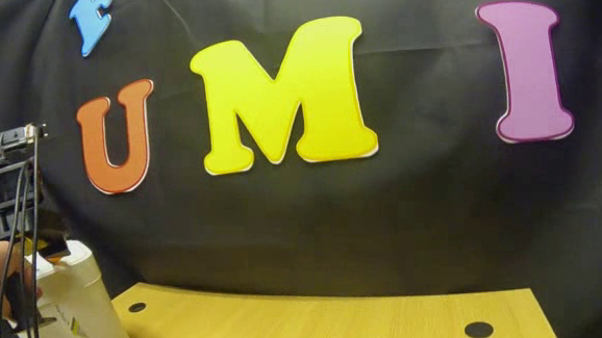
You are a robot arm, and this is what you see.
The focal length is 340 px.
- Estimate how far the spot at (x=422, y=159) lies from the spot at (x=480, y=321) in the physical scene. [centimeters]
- I'd say 37.0 cm.
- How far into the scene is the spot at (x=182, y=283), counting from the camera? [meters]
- Estimated at 0.837 m.
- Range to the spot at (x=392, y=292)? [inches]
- I'd estimate 26.1 in.
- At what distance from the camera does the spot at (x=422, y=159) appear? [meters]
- Maybe 0.555 m.
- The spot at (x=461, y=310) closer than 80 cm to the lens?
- Yes
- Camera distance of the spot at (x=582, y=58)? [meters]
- I'd estimate 0.423 m.
